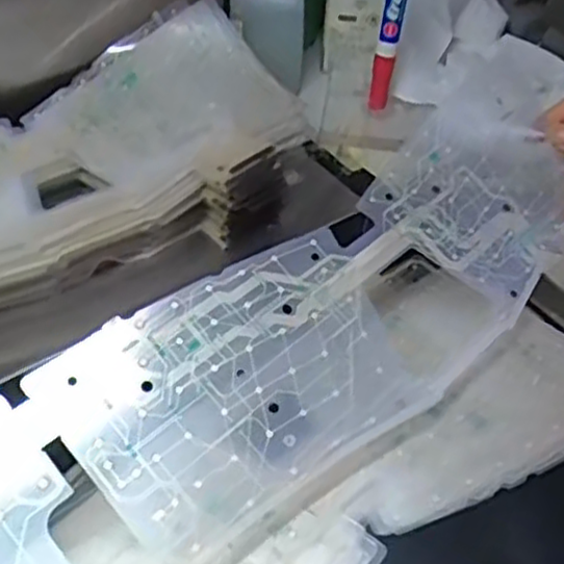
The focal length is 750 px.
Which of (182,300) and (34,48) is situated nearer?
(182,300)

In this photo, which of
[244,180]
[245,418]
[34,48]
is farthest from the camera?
[34,48]

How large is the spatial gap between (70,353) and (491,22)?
17.70 inches

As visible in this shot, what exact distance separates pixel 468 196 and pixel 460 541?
178 millimetres

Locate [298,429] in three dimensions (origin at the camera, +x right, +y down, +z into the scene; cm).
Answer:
(0.7, 6.3, 32.5)

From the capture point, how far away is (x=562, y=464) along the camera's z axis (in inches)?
13.71

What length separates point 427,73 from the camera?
0.567 metres

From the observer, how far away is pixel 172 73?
483 millimetres

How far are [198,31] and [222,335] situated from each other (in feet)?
0.823

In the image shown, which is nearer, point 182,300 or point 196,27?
point 182,300

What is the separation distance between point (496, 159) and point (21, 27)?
0.296m

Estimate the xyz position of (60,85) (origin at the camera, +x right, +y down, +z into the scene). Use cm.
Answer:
(-14.3, -12.7, 48.4)

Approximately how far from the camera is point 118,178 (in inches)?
16.99

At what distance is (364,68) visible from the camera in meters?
0.570

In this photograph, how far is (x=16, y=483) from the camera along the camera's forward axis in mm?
285

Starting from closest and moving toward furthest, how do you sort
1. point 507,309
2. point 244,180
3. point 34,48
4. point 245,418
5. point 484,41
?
point 245,418 < point 507,309 < point 244,180 < point 34,48 < point 484,41

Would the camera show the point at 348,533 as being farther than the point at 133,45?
No

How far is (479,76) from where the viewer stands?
0.551m

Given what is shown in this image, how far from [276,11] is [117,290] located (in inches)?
9.06

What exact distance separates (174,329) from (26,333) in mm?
120

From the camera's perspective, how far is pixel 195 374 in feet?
1.064

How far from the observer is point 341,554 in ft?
1.035

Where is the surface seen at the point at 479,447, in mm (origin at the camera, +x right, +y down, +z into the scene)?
(92, 77, 349)
